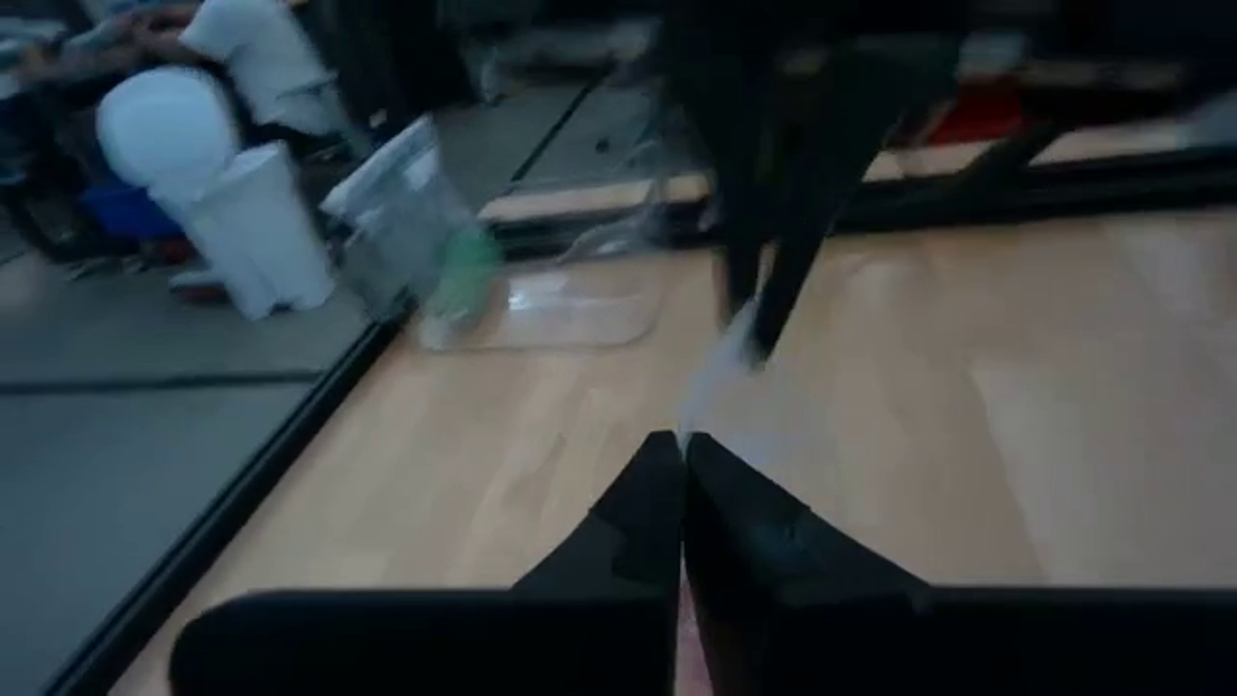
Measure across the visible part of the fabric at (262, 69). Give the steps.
Real span: about 33.8 cm
Edge pixels: (239, 92), (304, 32)
Span in the image = sqrt((304 - 239)^2 + (92 - 32)^2) = 88 px
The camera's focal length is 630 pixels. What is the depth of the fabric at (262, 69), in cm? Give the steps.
Distance = focal length * real span / span in the image = 630 * 33.8 / 88 = 242.0 cm
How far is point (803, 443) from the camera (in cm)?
37.9
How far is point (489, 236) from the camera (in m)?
0.649
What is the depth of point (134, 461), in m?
1.875
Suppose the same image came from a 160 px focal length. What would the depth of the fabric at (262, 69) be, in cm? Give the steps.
Distance = focal length * real span / span in the image = 160 * 33.8 / 88 = 61.5 cm
